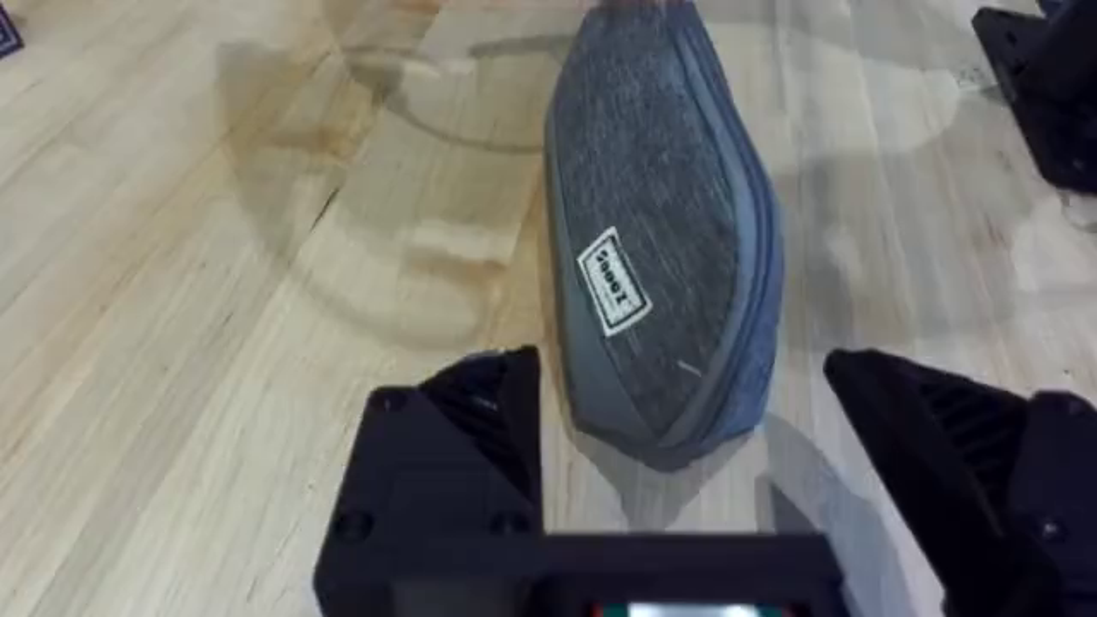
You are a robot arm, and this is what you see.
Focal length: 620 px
Q1. Range to the grey fabric located at <653, 168>? (in m)
A1. 0.205

Q2. Quick one: is the small white label located at <623, 305> under 0.04 m wide? (Y/N)
A2. Y

Q3. Quick one: depth of the small white label located at <623, 305>? (in m)
A3. 0.210

